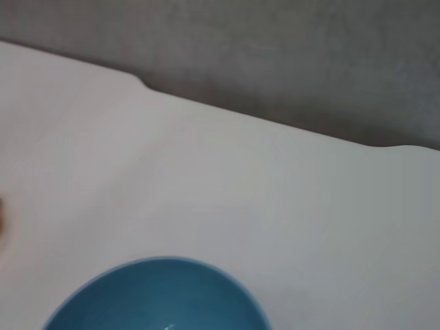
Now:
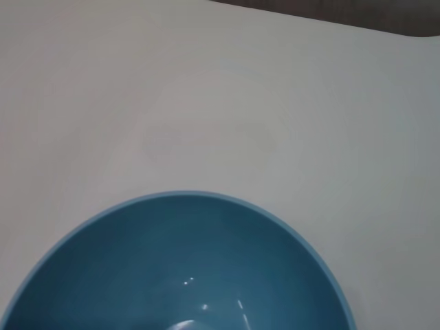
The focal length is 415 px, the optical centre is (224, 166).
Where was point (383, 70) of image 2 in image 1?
[341, 171]
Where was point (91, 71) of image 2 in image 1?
[110, 156]
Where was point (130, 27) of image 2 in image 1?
[144, 123]
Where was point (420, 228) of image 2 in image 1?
[356, 299]
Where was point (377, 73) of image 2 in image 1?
[336, 173]
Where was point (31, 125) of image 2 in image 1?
[58, 197]
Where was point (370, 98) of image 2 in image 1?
[329, 193]
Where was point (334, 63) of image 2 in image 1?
[303, 163]
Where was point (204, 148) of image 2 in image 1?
[194, 224]
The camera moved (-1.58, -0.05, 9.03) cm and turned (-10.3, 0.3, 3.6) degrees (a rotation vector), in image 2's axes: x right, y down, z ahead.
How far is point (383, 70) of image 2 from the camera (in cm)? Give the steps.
Same point in image 1: (341, 171)
Lens distortion: small
With the camera's turn undone = (341, 171) rotated by (10.3, -0.3, -3.6) degrees = (338, 88)
Parallax in x = 338 − 383 = -45 px
Pixels from centre = 338 − 224 = 114 px
Depth = (focal length × move right − pixels from centre × move ahead) / parallax = (415 × (-1.58) − 114 × 9.03) / (-45) = (-655.7 − 1029.42) / (-45) = -1685.12 / (-45) = 37.4 cm
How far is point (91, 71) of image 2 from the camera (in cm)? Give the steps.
Same point in image 1: (110, 156)
Lens distortion: small
With the camera's turn undone = (110, 156) rotated by (10.3, -0.3, -3.6) degrees = (103, 88)
Parallax in y = 88 − 71 = 17 px
Pixels from centre = 88 − 166 = -78 px
Depth = (focal length × move down − pixels from centre × move ahead) / parallax = (415 × (-0.05) − (-78) × 9.03) / 17 = (-20.75 − (-704.34)) / 17 = 683.59 / 17 = 40.2 cm
